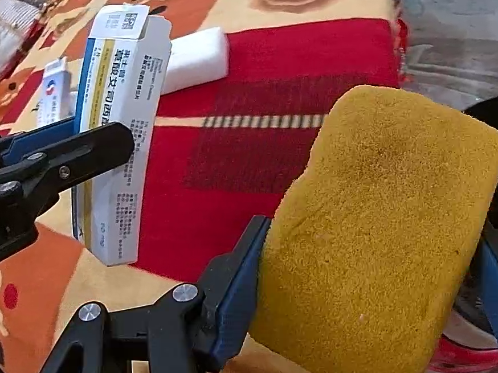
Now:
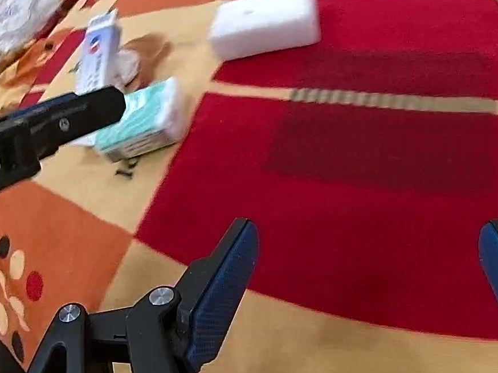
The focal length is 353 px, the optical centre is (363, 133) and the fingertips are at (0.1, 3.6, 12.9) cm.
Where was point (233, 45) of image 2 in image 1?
[159, 83]
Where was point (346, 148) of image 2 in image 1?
[244, 163]
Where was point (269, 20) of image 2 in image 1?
[187, 60]
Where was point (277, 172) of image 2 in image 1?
[190, 186]
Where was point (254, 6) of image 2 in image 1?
[177, 48]
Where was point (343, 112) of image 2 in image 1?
[244, 134]
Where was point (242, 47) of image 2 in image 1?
[166, 84]
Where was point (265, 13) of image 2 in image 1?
[184, 54]
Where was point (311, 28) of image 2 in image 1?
[220, 64]
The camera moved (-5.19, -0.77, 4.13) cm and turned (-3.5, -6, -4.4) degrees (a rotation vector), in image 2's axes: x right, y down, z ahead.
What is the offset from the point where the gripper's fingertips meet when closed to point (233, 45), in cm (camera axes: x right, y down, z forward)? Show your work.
Same point in image 1: (159, 83)
Lens distortion: too large to triangulate
Depth ≈ 26.5 cm
Right of the camera ≈ -10.4 cm
Down from the camera ≈ -7.1 cm
Offset = (right, down, depth) − fingertips = (-10.4, -7.1, 26.5) − (0.1, 3.6, 12.9) = (-10.5, -10.7, 13.6) cm
Between the fingers? no
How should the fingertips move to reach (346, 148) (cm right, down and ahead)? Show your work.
Same point in image 1: (244, 163)
Lens distortion: too large to triangulate
Depth ≈ 21.4 cm
Right of the camera = (x − centre x) × depth ÷ focal length = (346 − 363) × 21.4 ÷ 353 = -1.0 cm
Down from the camera = (y − centre y) × depth ÷ focal length = (148 − 133) × 21.4 ÷ 353 = 0.9 cm
Offset = (right, down, depth) − fingertips = (-1.0, 0.9, 21.4) − (0.1, 3.6, 12.9) = (-1.1, -2.7, 8.5) cm
Between the fingers? no
